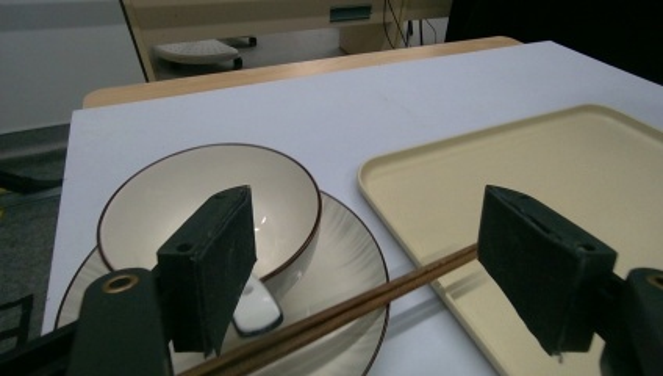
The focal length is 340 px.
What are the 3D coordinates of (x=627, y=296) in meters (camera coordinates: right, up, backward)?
(0.054, -0.020, -0.061)

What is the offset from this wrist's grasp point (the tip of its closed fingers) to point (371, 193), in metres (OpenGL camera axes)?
(0.025, 0.003, -0.185)

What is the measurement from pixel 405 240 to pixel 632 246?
0.189 m

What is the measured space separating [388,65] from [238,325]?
481 millimetres

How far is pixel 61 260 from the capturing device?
0.232m

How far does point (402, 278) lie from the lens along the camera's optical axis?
0.197 meters

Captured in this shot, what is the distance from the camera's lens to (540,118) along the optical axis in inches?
15.86

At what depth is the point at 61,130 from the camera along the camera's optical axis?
128.6 cm

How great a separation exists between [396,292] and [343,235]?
63 mm

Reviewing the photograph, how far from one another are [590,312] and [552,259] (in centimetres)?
1.2

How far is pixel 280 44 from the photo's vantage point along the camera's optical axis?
6.818ft

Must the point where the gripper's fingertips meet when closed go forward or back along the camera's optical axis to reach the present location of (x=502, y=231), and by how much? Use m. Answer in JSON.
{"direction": "back", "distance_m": 0.024}

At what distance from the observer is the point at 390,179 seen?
31.5 centimetres

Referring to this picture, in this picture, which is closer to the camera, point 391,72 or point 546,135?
point 546,135

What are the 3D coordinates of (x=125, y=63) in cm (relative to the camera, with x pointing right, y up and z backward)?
(-73.1, 44.3, -119.6)

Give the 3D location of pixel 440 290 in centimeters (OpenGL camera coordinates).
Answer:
(7.2, -6.7, -22.4)

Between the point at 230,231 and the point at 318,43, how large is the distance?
2.268 metres

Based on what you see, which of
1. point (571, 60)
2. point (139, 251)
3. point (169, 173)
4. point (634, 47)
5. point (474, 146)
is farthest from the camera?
point (634, 47)

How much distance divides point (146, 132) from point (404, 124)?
0.280m

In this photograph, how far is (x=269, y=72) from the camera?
20.36 inches

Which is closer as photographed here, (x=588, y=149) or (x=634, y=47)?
(x=588, y=149)

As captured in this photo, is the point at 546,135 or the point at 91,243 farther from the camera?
the point at 546,135

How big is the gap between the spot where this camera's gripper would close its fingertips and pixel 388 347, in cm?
12.8

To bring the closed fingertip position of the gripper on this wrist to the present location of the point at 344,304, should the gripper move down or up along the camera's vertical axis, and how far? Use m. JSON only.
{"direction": "down", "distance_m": 0.053}

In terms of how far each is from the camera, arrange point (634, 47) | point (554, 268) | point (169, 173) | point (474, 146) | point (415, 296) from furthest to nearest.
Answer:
1. point (634, 47)
2. point (474, 146)
3. point (415, 296)
4. point (169, 173)
5. point (554, 268)

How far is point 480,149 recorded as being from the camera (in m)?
0.360

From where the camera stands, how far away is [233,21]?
130.0 cm
